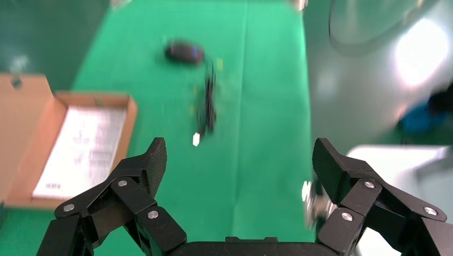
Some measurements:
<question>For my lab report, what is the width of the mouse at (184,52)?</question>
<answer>Approximately 5 cm</answer>
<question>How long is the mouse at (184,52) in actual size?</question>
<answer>Approximately 9 cm</answer>
